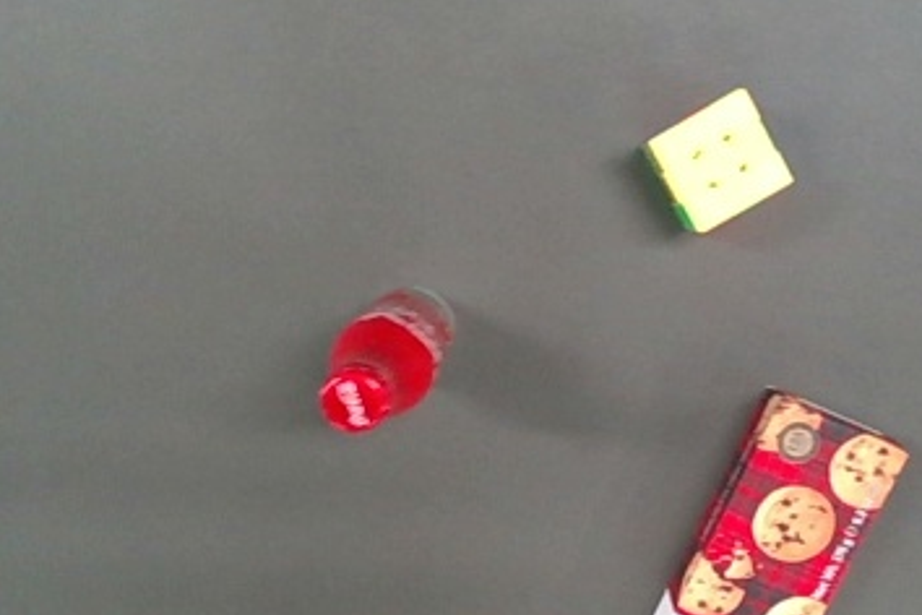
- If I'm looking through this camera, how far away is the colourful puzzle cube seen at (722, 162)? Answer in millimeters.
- ~530 mm.
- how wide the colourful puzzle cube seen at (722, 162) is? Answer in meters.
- ~0.057 m.
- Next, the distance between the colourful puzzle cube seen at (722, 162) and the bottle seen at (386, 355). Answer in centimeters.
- ~20.8 cm.
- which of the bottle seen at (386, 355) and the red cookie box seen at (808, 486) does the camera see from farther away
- The red cookie box.
